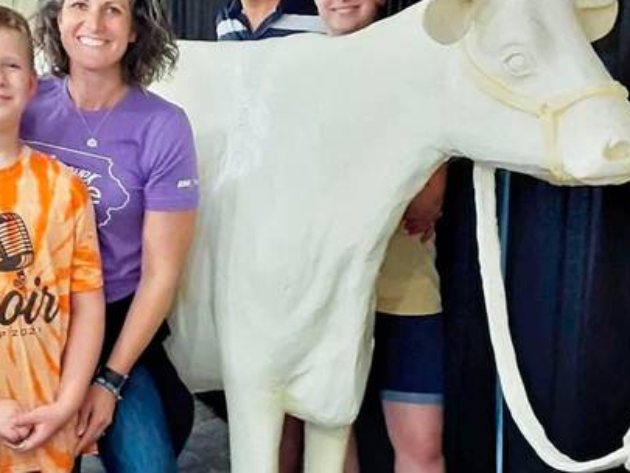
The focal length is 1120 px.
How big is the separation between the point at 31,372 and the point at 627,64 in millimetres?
1214

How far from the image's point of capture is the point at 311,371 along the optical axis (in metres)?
2.08

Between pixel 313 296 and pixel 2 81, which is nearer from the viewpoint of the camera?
pixel 2 81

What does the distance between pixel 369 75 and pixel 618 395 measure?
0.82 m

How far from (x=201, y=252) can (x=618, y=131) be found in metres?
0.84

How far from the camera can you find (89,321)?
1808 millimetres

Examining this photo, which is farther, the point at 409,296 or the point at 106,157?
the point at 409,296

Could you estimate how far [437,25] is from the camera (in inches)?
68.4

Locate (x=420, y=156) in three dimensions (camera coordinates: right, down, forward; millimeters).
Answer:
(181, -136, 1935)

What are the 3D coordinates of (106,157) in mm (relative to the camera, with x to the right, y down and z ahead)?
(-352, -132, 1912)

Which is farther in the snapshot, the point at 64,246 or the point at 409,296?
the point at 409,296

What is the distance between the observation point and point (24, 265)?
1734 millimetres

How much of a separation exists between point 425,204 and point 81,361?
82 cm

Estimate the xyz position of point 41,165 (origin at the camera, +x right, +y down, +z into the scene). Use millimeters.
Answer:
(-432, -111, 1785)

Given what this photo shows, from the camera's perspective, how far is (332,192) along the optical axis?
6.52 ft

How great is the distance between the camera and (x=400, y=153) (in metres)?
1.95

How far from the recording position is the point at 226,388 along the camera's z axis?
2125 millimetres

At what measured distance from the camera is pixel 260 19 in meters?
2.56

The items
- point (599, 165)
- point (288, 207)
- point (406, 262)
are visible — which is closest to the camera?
point (599, 165)

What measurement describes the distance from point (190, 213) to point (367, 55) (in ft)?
1.33

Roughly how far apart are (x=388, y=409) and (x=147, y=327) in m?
0.70

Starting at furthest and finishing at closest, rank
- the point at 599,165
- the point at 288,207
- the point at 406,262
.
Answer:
the point at 406,262, the point at 288,207, the point at 599,165

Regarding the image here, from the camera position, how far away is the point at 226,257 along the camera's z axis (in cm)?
208
